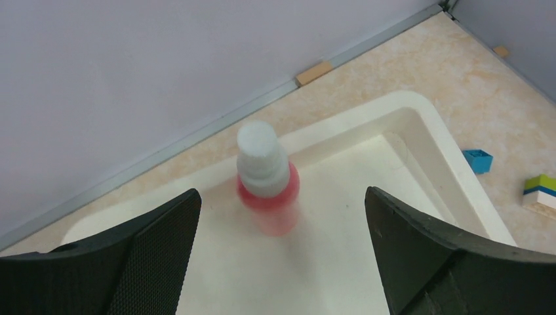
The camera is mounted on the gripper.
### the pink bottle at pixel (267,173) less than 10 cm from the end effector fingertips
Yes

